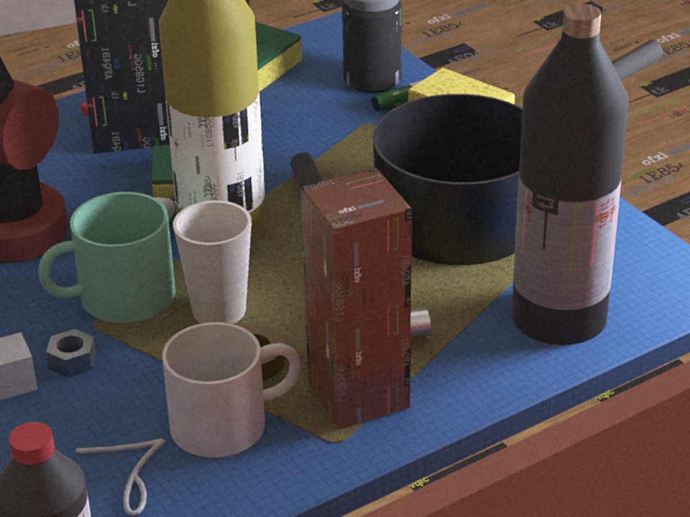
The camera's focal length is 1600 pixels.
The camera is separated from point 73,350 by 144 centimetres.
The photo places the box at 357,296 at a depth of 128 centimetres.
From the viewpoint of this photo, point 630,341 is 144 centimetres away.
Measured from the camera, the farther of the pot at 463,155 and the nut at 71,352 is the pot.
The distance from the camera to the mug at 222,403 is 129 centimetres.
